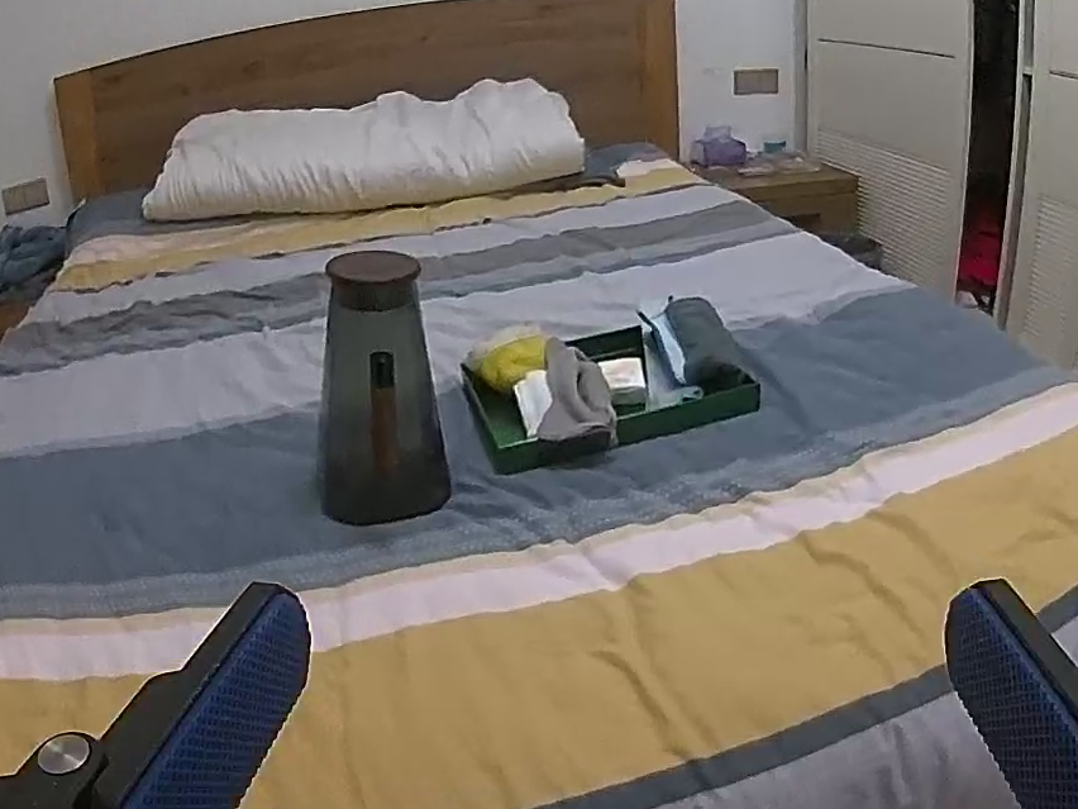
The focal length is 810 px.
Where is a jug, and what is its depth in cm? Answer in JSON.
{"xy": [378, 408], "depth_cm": 69.2}
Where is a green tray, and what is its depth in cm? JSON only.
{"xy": [513, 448], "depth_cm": 77.9}
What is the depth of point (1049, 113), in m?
1.62
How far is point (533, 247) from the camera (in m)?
1.44
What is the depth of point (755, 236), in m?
1.45
